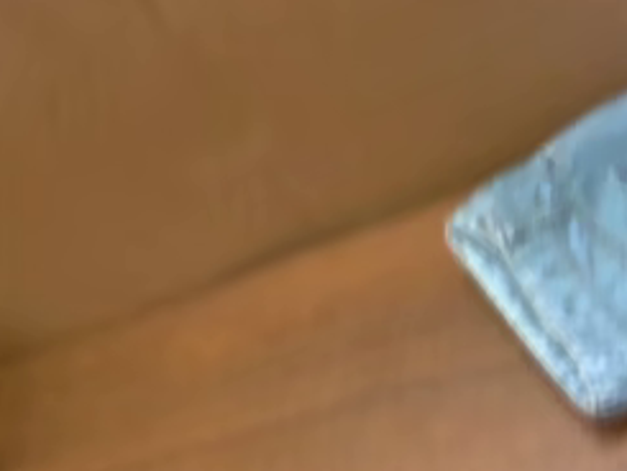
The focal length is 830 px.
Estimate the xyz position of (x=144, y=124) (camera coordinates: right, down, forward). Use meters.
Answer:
(-0.126, -0.082, 0.606)

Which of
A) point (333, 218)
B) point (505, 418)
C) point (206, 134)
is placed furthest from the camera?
point (333, 218)

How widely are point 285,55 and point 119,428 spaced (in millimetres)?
342

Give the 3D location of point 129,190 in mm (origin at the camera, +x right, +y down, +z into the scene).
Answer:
(-149, -36, 655)

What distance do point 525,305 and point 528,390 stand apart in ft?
0.19

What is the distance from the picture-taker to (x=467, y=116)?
651 millimetres

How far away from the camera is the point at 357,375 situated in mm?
632

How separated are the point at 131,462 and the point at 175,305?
157mm

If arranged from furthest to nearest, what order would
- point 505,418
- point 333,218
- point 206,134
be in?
point 333,218, point 206,134, point 505,418

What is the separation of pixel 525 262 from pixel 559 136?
0.16 meters

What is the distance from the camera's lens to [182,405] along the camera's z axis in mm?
679

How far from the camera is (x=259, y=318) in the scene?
0.70m

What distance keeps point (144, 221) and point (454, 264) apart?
251 millimetres

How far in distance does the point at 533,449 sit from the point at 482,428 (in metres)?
0.04

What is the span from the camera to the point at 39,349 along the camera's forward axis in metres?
0.80

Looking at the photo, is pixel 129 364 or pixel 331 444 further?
pixel 129 364

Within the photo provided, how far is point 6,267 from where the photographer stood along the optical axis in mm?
703

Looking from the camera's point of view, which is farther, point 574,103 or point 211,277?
point 211,277

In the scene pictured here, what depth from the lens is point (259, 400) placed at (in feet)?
2.14

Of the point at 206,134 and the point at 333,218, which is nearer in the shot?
the point at 206,134

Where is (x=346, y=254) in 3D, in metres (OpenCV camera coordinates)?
(0.025, 0.017, 0.714)

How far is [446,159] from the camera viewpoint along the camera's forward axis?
26.80 inches

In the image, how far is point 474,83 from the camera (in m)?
0.63
